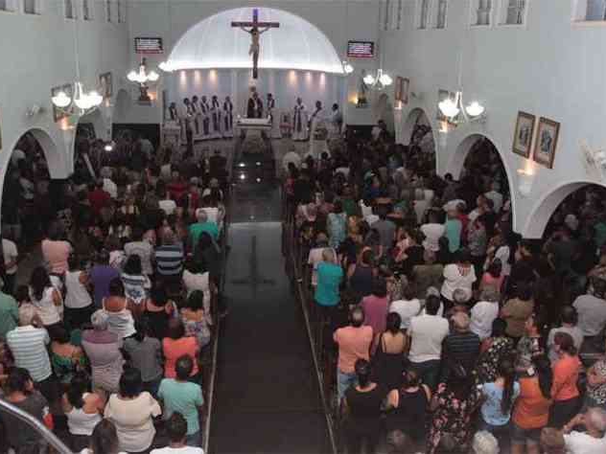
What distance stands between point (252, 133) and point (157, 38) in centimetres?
409

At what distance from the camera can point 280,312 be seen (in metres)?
9.45

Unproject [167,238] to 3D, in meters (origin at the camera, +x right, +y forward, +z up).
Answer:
(-1.63, 7.79, -0.14)

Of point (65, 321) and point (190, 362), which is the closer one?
point (190, 362)

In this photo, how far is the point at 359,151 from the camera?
15821 millimetres

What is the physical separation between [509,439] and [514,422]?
0.27 metres

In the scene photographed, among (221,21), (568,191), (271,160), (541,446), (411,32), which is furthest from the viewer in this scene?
(221,21)

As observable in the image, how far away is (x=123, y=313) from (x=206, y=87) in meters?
18.2

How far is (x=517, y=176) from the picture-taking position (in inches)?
387

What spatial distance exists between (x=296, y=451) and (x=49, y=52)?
26.9 ft

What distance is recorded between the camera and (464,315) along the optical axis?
5.84 m

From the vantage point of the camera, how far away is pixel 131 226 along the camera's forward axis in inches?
345

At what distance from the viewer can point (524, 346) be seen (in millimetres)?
5709

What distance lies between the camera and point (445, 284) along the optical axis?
7406 millimetres

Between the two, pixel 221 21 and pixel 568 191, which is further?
pixel 221 21

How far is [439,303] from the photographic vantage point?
6.06 metres

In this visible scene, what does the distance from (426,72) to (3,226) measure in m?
9.19

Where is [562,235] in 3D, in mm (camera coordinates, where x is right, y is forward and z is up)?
(3465, 8769, -109)

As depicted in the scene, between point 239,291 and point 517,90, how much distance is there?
5.21 metres

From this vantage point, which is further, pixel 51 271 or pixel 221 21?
pixel 221 21

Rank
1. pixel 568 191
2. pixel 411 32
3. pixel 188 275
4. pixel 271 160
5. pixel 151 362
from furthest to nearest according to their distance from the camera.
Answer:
1. pixel 271 160
2. pixel 411 32
3. pixel 568 191
4. pixel 188 275
5. pixel 151 362

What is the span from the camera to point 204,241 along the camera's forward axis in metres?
7.93

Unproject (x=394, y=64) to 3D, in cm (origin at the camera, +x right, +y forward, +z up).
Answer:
(243, 1734, 432)
